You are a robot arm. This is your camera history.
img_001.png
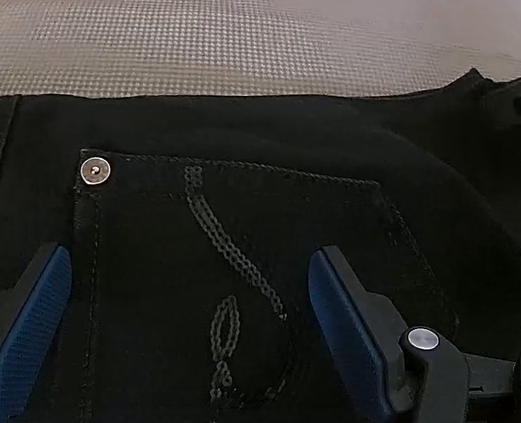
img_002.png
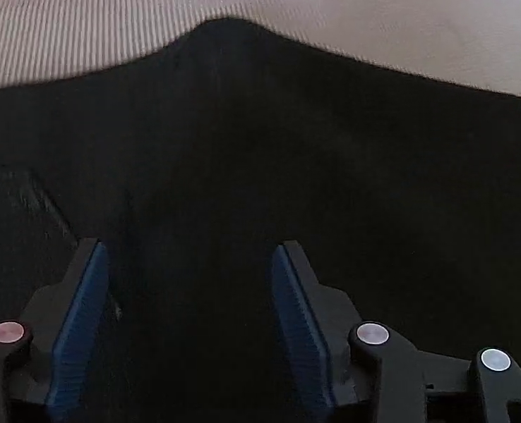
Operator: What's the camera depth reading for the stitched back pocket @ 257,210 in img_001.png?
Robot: Roughly 13.5 centimetres.
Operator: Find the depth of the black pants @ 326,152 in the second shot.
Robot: 19.1 centimetres.
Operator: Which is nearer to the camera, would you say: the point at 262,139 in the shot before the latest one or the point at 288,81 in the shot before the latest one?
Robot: The point at 262,139 in the shot before the latest one is in front.
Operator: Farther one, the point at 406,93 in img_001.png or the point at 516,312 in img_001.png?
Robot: The point at 406,93 in img_001.png is farther.
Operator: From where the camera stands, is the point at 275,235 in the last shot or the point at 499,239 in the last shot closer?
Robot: It looks like the point at 275,235 in the last shot is nearer.
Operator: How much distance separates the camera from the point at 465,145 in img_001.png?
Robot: Roughly 18.1 centimetres.
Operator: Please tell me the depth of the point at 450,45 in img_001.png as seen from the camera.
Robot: It's about 24.9 centimetres away.
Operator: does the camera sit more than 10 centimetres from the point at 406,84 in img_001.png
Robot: Yes.
